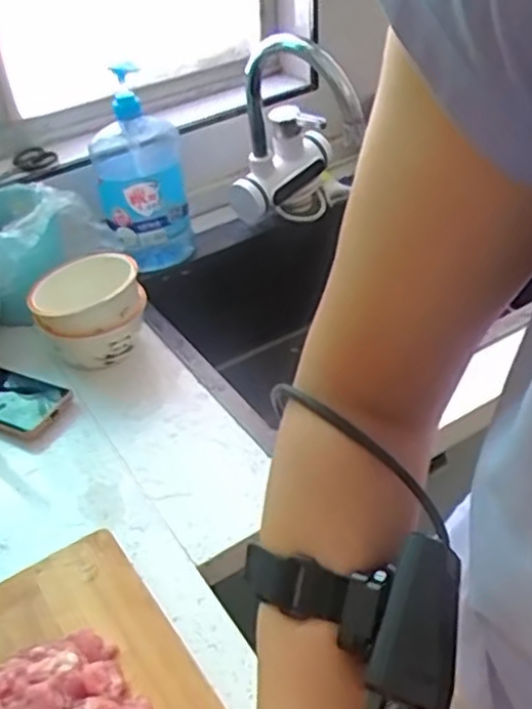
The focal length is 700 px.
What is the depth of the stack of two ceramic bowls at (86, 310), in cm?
81.4
